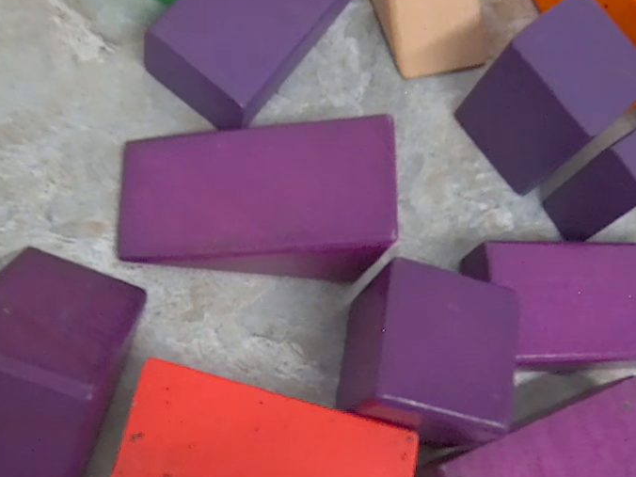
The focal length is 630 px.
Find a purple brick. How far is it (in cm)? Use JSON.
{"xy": [27, 351], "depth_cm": 11.1}
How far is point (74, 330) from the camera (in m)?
0.120
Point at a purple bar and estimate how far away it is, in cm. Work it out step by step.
Pixel: (278, 198)
Opposite edges: (121, 206), (396, 197)
Apparent size = √((396 − 121)² + (206 − 197)²) = 275 px
Actual size ≈ 6.2 cm
Distance from the camera = focal length × actual size ÷ apparent size = 630 × 6.2 ÷ 275 = 14.2 cm
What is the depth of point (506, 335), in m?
0.131
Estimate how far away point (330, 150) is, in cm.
14.1
